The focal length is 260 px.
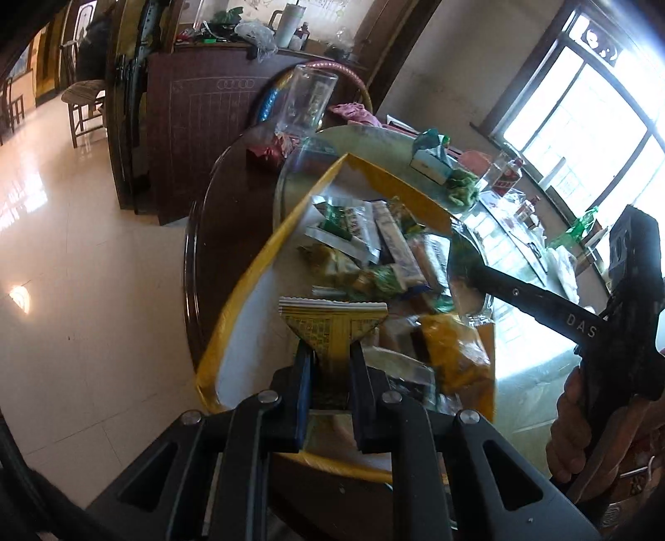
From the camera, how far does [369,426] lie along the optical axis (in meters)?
0.063

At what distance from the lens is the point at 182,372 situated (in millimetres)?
802

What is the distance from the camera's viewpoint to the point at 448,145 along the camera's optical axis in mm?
702

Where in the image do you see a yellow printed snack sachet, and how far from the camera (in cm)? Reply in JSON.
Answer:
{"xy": [332, 328], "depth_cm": 10.0}

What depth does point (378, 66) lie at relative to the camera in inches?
50.35

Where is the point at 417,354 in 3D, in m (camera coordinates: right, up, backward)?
(0.072, -0.060, -0.197)

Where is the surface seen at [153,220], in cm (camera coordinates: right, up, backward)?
(-90.6, 31.5, -106.7)

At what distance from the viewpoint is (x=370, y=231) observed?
0.234 m

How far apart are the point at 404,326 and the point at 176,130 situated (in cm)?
119.9

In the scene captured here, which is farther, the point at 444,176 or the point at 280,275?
the point at 444,176

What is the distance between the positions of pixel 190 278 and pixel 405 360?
0.662ft

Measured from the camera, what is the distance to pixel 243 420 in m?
0.061

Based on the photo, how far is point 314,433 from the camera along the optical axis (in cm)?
12.8

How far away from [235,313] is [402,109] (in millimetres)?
2113

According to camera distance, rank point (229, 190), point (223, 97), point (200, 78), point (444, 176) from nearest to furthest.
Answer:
point (229, 190) < point (444, 176) < point (200, 78) < point (223, 97)

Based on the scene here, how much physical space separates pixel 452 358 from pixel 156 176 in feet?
4.271

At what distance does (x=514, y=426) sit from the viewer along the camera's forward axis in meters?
0.258

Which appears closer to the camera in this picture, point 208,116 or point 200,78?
point 200,78
